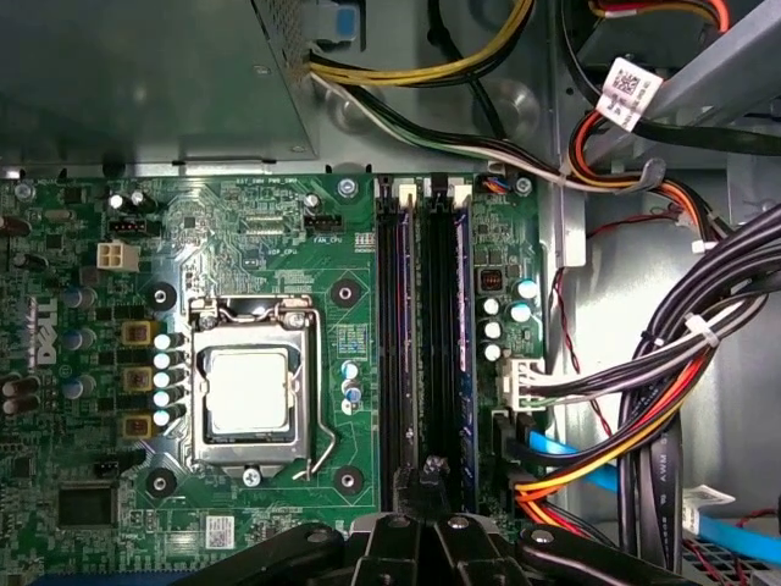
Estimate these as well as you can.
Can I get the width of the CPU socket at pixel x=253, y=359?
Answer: About 47 mm across.
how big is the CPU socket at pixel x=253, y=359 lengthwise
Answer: Maybe 66 mm.
